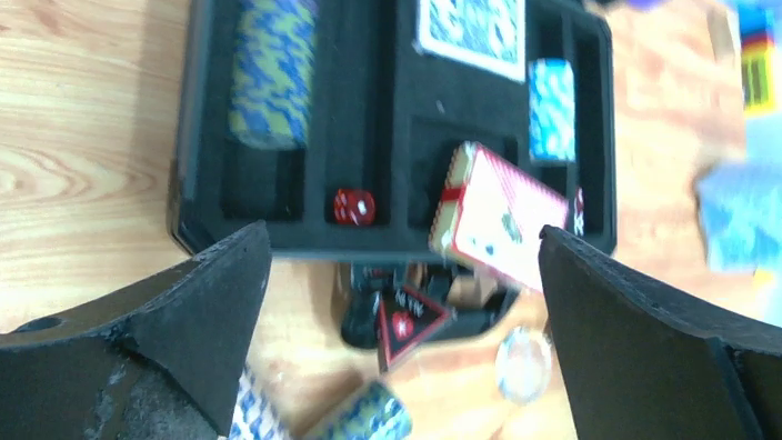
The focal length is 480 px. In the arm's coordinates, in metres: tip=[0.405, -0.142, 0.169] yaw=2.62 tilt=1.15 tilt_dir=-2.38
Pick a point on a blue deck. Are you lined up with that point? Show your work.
Blue deck: at (471, 12)
Spot straight below the gripper: (288, 242)
Gap right in the picture ~ 0.110 m
Gap up in the picture ~ 0.152 m
Picture right, in the arm's axes = (cos(yaw), sin(yaw)) = (cos(2.62), sin(2.62)) = (-0.867, 0.498)
Picture up, in the arm's axes = (-sin(yaw), cos(yaw)) = (-0.498, -0.867)
Move = gap right * picture right + gap up * picture up = 0.110 * (-0.867, 0.498) + 0.152 * (-0.498, -0.867) = (-0.171, -0.077) m
Goal = tip + move = (0.405, -0.142) + (-0.171, -0.077) = (0.234, -0.219) m
Length of the move = sqrt((-0.171)**2 + (-0.077)**2) = 0.188 m
Lined up (within 0.02 m)? 0.188 >= 0.02, so no
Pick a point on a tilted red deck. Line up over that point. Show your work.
Tilted red deck: at (501, 218)
Spot straight below the gripper: (288, 242)
Gap right in the picture ~ 0.125 m
Gap up in the picture ~ 0.018 m
Picture right, in the arm's axes = (cos(yaw), sin(yaw)) = (cos(2.62), sin(2.62)) = (-0.867, 0.498)
Picture up, in the arm's axes = (-sin(yaw), cos(yaw)) = (-0.498, -0.867)
Move = gap right * picture right + gap up * picture up = 0.125 * (-0.867, 0.498) + 0.018 * (-0.498, -0.867) = (-0.117, 0.047) m
Goal = tip + move = (0.405, -0.142) + (-0.117, 0.047) = (0.288, -0.095) m
Length of the move = sqrt((-0.117)**2 + 0.047**2) = 0.126 m
Lined up already (within 0.02 m)? 0.126 >= 0.02, so no
